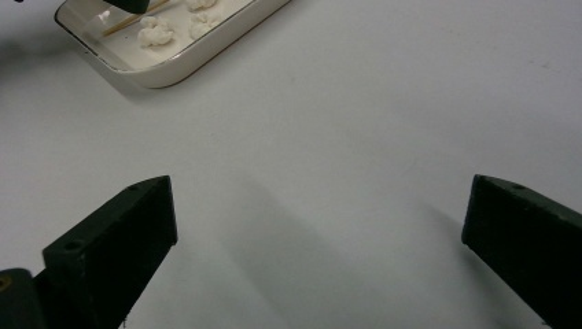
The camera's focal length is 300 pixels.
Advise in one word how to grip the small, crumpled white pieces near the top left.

Gently

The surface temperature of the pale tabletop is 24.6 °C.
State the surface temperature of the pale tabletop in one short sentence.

The tabletop's surface temperature is 24.6 °C.

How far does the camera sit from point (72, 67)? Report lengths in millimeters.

Approximately 208 millimeters.

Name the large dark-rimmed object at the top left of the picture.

A white tray

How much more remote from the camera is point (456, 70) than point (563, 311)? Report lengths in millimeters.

83 millimeters.

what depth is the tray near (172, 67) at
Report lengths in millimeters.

I'd estimate 163 millimeters.

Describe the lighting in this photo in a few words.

Dim, with soft shadows

